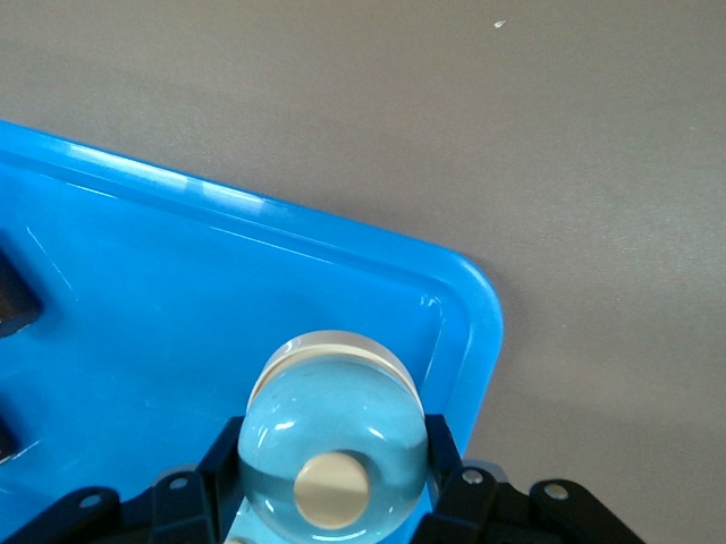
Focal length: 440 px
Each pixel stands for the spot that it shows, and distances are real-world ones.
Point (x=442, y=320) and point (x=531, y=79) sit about one hundred eighteen millimetres from each other.
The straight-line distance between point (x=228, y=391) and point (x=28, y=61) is two hundred nine millimetres.
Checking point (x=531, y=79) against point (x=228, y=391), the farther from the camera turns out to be point (x=228, y=391).
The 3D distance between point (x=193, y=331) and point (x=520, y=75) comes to two hundred seven millimetres.
